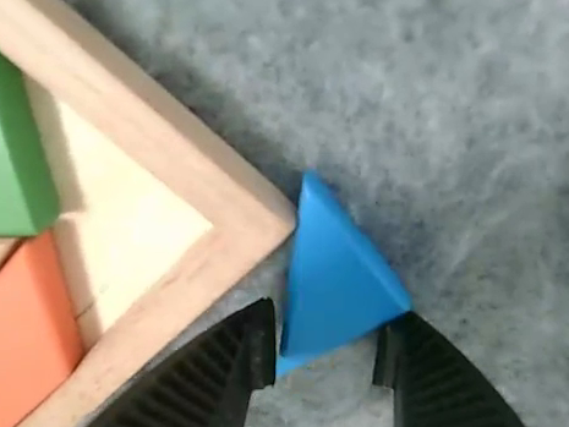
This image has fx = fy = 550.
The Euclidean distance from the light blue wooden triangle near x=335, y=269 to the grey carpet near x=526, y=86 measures 4.7 centimetres.
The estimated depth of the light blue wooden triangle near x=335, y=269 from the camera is 10.6 centimetres.
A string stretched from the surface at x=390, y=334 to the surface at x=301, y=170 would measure 3.8 centimetres.
